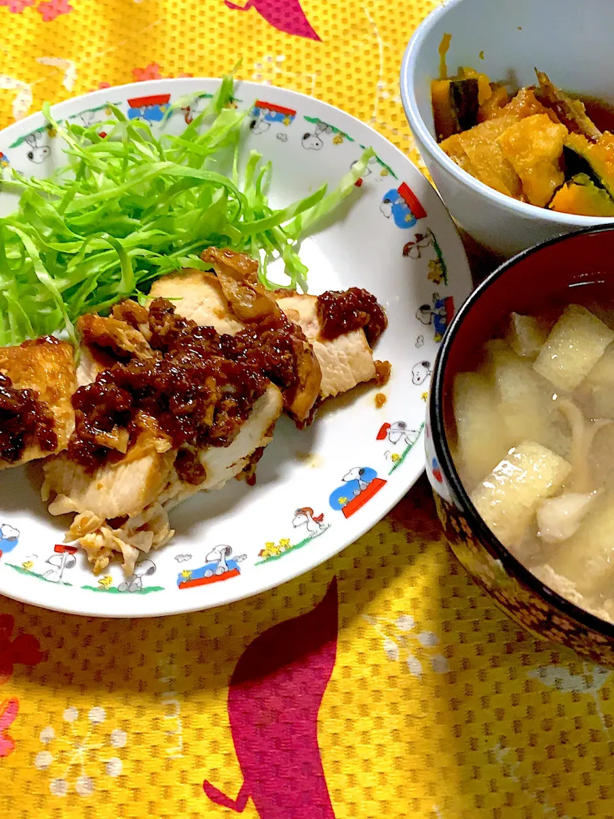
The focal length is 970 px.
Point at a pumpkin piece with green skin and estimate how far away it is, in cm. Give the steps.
Position in the image: (535, 155)
Edges: (529, 116), (543, 206)
Span in pixels = √((543 − 529)² + (206 − 116)²) = 91 px
Real span ≈ 3.4 cm
Distance = focal length × real span ÷ span in pixels = 970 × 3.4 ÷ 91 = 36.2 cm
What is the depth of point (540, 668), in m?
0.342
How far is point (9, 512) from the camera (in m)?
0.367
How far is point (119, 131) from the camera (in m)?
0.434
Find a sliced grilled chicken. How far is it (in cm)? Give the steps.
Position in the image: (297, 308)
Edges: (160, 278), (375, 370)
Span in pixels = √((375 − 160)² + (370 − 278)²) = 234 px
Real span ≈ 9.7 cm
Distance = focal length × real span ÷ span in pixels = 970 × 9.7 ÷ 234 = 40.2 cm
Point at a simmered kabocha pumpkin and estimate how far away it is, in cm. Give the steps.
Position in the image: (455, 105)
Edges: (444, 138), (459, 79)
Span in pixels = √((459 − 444)² + (138 − 79)²) = 61 px
Real span ≈ 2.4 cm
Distance = focal length × real span ÷ span in pixels = 970 × 2.4 ÷ 61 = 38.2 cm
